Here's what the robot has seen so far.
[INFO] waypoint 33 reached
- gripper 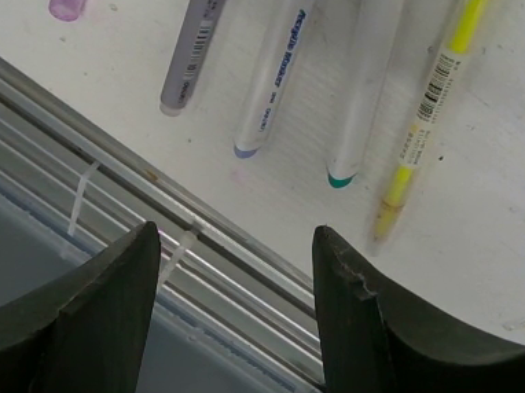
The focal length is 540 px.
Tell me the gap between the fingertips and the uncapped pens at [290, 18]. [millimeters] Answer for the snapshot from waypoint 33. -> about 77 millimetres
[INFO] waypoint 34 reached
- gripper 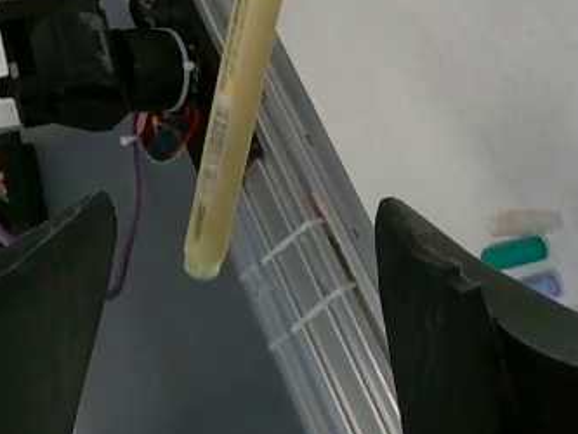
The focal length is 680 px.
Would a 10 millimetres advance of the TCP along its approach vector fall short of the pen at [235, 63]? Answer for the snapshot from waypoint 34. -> yes
